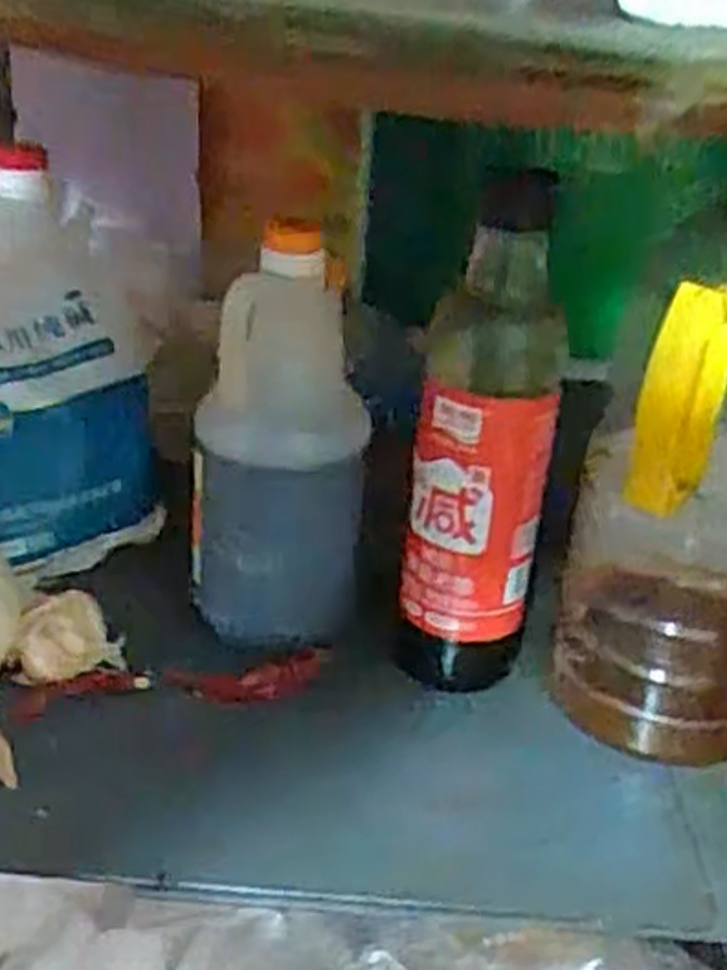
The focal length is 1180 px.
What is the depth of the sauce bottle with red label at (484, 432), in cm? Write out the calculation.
Edges: (513, 167), (458, 693)
True size: about 25.2 cm
Size in pixels = sqrt((513 - 458)^2 + (693 - 167)^2) = 529 px
Distance from the camera = focal length * true size / size in pixels = 1180 * 25.2 / 529 = 56.2 cm
